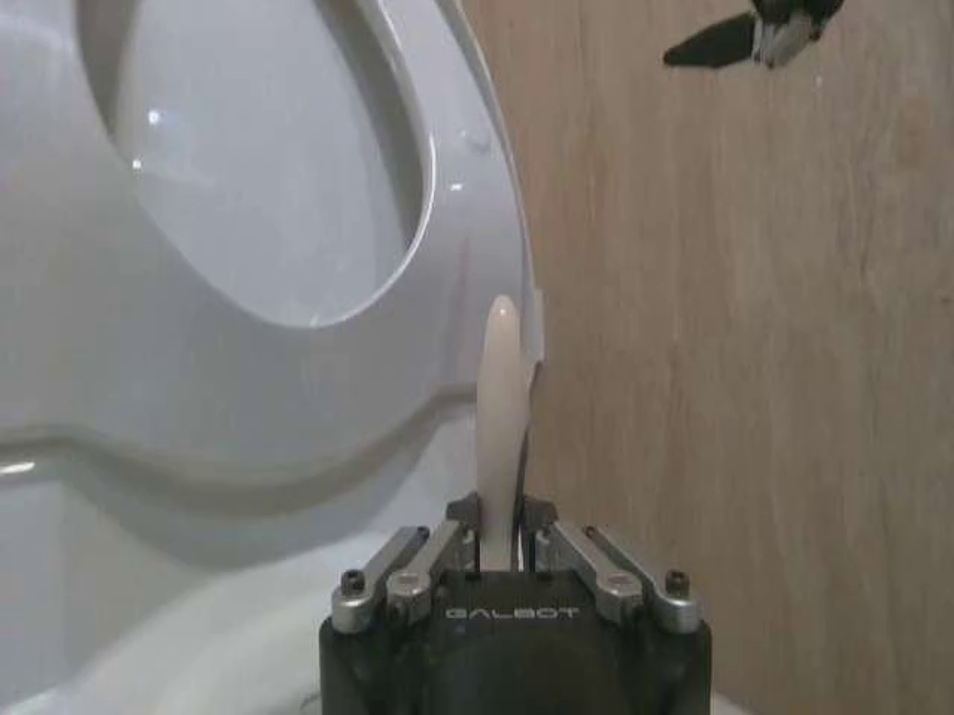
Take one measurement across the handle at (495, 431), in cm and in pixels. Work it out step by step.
Real span ≈ 1.9 cm
Endpoints: (476, 431), (527, 433)
Span in pixels = √((527 - 476)² + (433 - 431)²) = 51 px
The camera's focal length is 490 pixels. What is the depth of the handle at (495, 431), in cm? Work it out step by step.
Depth = focal length × real span / span in pixels = 490 × 1.9 / 51 = 18.3 cm
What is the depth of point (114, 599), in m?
0.22
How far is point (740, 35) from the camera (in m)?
0.33
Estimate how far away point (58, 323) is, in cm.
19.5
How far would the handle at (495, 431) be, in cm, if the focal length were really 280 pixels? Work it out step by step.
Depth = focal length × real span / span in pixels = 280 × 1.9 / 51 = 10.4 cm
